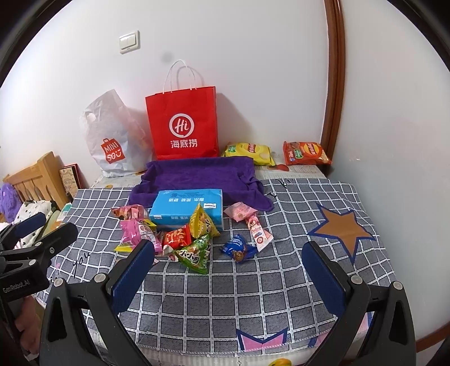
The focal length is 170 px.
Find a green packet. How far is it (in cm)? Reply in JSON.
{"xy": [194, 256], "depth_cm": 27.8}
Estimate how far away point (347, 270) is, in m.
0.26
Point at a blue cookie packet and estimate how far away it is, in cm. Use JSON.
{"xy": [236, 248], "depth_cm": 31.7}
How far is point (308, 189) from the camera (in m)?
0.48
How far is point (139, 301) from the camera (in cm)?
23.0
